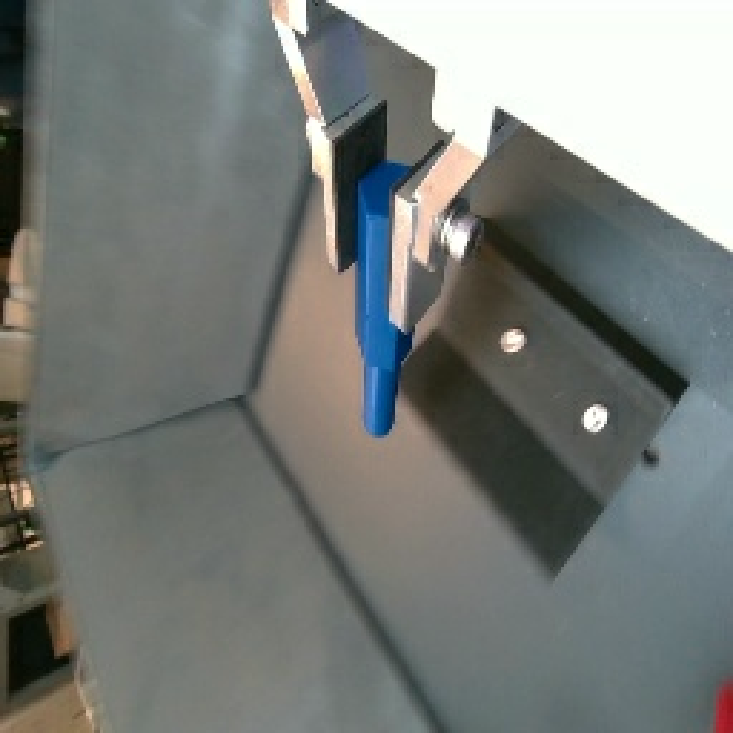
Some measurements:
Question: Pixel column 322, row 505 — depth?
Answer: It's about 14.9 inches away.

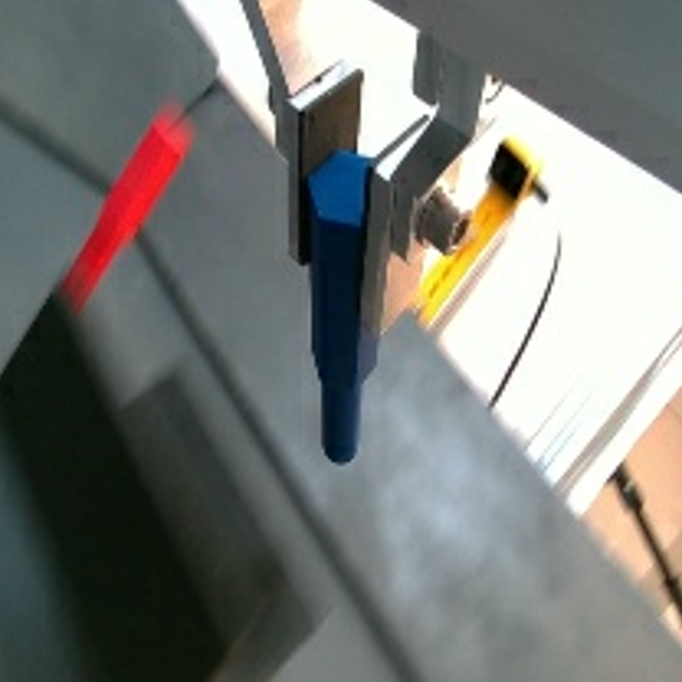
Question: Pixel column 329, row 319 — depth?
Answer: It's about 5.7 inches away.

